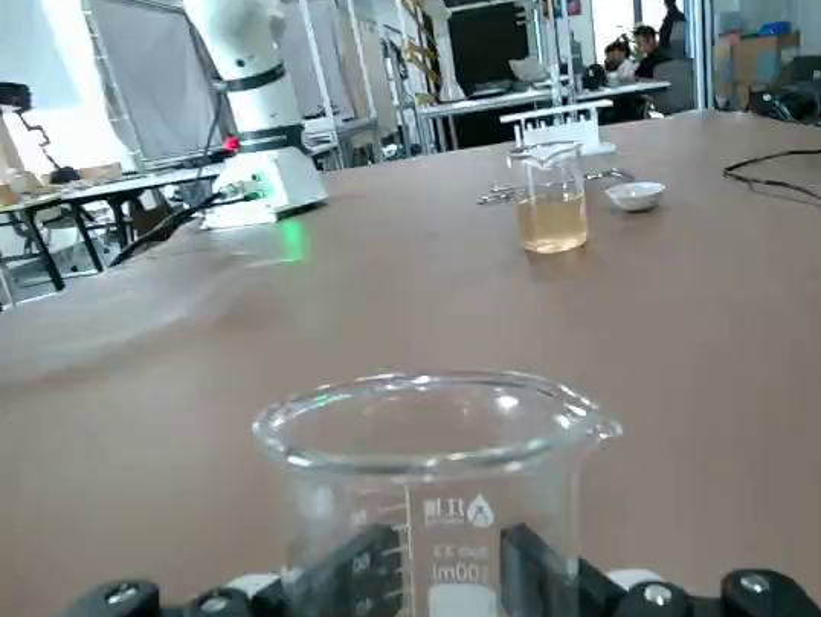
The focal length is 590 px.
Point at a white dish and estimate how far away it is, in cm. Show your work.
Location: (632, 196)
Edge pixels: (608, 197), (661, 197)
Span in the image = 661 - 608 = 53 px
Real span ≈ 6.1 cm
Distance = focal length · real span / span in the image = 590 · 6.1 / 53 = 67.9 cm
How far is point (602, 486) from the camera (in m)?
0.258
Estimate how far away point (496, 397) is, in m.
0.145
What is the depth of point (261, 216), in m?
1.038
